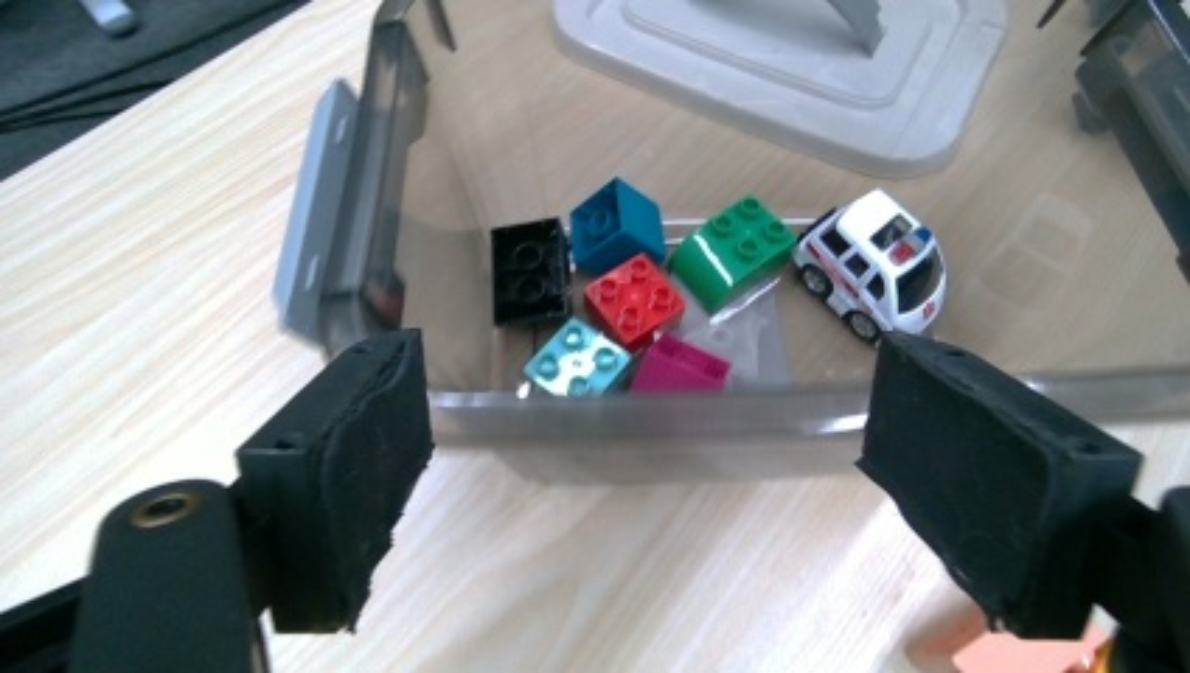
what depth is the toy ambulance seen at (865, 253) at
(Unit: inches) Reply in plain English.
From where the picture was taken, the toy ambulance seen at (865, 253) is about 9.7 inches away.
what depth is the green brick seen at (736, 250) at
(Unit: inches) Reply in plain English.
From where the picture was taken, the green brick seen at (736, 250) is about 10.5 inches away.
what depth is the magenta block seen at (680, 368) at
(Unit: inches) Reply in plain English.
From where the picture was taken, the magenta block seen at (680, 368) is about 9.1 inches away.
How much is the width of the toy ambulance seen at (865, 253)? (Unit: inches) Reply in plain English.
The toy ambulance seen at (865, 253) is approximately 2.5 inches in width.
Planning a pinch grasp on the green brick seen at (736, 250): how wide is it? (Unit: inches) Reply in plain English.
The green brick seen at (736, 250) is approximately 1.9 inches in width.
